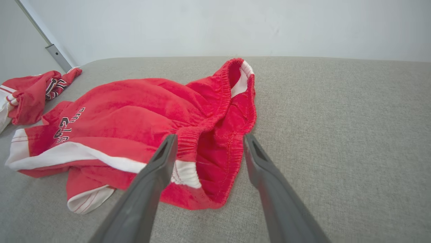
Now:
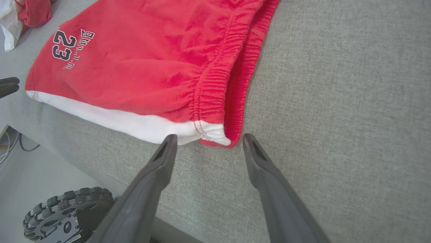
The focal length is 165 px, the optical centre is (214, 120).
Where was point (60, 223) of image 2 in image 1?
out of view
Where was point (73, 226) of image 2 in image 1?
out of view
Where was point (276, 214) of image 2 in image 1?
on the gripper
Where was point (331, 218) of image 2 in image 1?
out of view
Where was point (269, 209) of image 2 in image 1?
on the gripper
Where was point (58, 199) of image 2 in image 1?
out of view
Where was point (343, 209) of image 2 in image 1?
out of view
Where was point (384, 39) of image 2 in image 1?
[345, 233]
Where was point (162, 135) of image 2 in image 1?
out of view
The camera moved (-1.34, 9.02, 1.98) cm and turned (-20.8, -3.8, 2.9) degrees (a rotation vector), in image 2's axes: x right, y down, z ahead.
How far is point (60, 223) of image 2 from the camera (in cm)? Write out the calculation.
In image 1: out of view, so can't triangulate
Depth ≈ 34.3 cm
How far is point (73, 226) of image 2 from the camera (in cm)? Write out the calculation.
In image 1: out of view, so can't triangulate
Depth ≈ 33.4 cm
